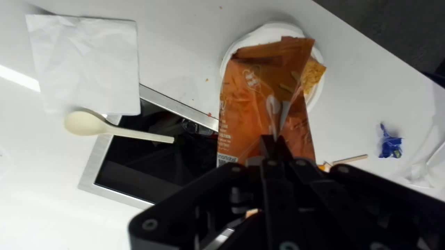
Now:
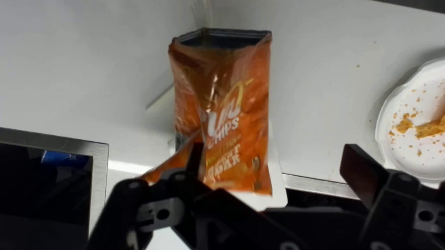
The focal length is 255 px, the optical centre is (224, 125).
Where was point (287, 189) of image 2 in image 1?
[140, 98]
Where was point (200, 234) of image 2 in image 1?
on the gripper
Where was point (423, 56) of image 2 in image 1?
[271, 18]
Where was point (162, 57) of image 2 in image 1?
out of view
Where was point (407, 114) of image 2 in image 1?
hidden
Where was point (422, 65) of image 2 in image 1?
[266, 22]
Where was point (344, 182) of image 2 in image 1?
[191, 106]
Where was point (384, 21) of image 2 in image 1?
out of view
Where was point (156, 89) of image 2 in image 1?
out of view
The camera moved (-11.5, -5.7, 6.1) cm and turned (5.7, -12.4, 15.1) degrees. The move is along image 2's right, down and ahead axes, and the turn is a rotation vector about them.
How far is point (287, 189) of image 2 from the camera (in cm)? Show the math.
Match in image 1: (140, 98)
Lens distortion: small
Corrected for the turn = (140, 98) rotated by (-5.7, 12.4, -15.1) degrees = (197, 139)
Shift in x = 197 - 287 = -90 px
Pixels from centre = 197 - 224 = -27 px
Depth = (focal length * move right - pixels from centre * move ahead) / shift = (255 * (-11.5) - (-27) * 6.1) / (-90) = (-2932.5 - (-164.7)) / (-90) = -2767.8 / (-90) = 30.8 cm
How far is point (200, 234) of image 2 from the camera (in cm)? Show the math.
Match in image 1: it moves with the camera, so can't triangulate
Estimated depth ~ 9.8 cm
